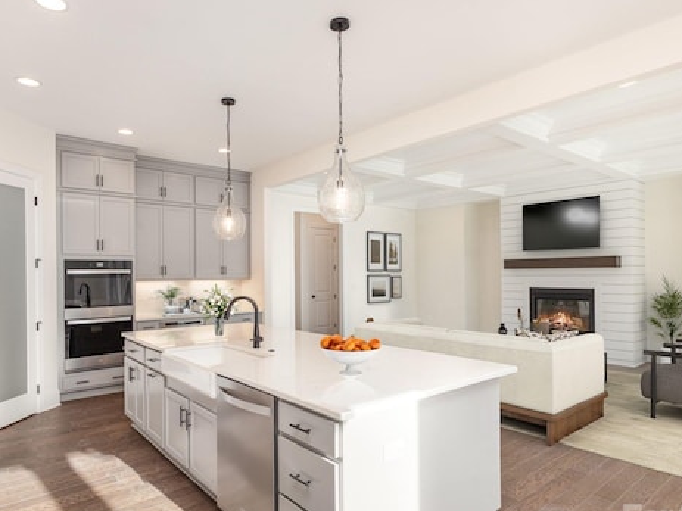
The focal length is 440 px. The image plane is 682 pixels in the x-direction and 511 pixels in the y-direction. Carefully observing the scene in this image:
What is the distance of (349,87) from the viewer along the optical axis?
3665 millimetres

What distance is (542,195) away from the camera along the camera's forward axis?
7594 millimetres

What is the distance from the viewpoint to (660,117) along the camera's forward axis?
429 cm

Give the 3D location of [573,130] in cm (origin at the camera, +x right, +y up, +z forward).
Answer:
(219, 118, 446)

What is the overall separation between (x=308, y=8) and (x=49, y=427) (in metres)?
4.01

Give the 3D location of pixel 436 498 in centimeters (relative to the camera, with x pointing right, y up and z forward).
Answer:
(44, -115, 207)

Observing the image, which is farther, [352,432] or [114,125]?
[114,125]

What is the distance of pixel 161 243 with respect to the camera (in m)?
5.53

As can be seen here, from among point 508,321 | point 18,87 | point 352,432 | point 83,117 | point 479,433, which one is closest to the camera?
point 352,432

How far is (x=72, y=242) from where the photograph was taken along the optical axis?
4.59 meters

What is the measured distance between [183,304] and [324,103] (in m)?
3.41

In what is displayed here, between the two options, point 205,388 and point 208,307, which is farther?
point 208,307

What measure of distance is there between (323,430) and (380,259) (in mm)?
6794

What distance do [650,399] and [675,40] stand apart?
131 inches

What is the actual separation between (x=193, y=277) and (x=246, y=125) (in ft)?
7.68

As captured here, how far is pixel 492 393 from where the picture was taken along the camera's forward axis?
7.90 feet

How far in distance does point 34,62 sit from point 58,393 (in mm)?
3221

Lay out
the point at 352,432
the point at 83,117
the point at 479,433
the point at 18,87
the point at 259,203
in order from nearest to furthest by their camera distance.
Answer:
the point at 352,432
the point at 479,433
the point at 18,87
the point at 83,117
the point at 259,203

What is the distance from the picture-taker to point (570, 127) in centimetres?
447

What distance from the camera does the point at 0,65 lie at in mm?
3039

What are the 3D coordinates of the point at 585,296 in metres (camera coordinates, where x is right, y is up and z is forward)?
(3.72, -0.65, 7.11)

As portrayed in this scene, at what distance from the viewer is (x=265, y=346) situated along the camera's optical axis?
9.97 ft

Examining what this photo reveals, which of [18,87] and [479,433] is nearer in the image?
[479,433]
